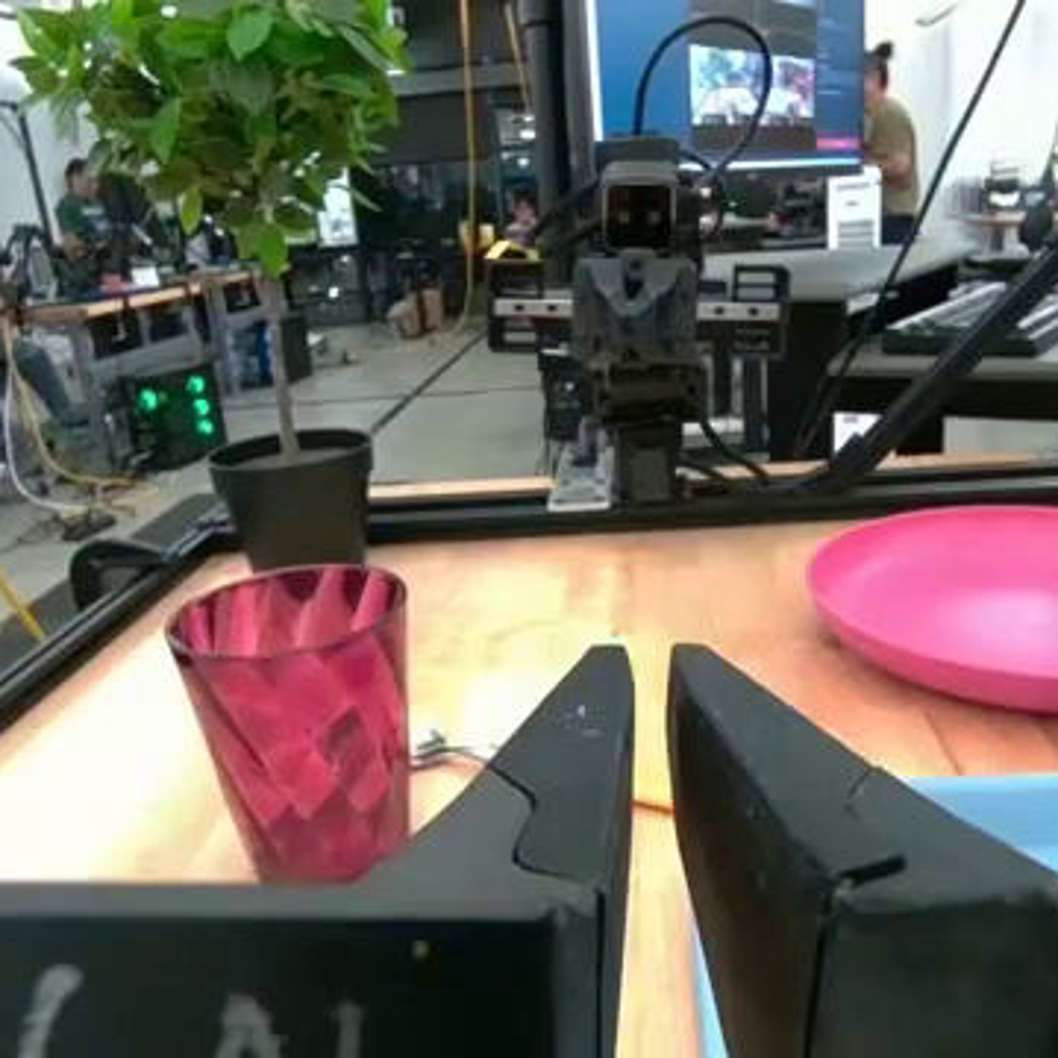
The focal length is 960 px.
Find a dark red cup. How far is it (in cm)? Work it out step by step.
Location: (274, 689)
Opposite edges: (200, 726), (406, 721)
Apparent size = √((406 - 200)² + (726 - 721)²) = 206 px
Physical size ≈ 7.3 cm
Distance = focal length · physical size / apparent size = 960 · 7.3 / 206 = 34.0 cm
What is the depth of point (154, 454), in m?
4.835
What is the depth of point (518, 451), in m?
4.132
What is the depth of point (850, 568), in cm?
60.6
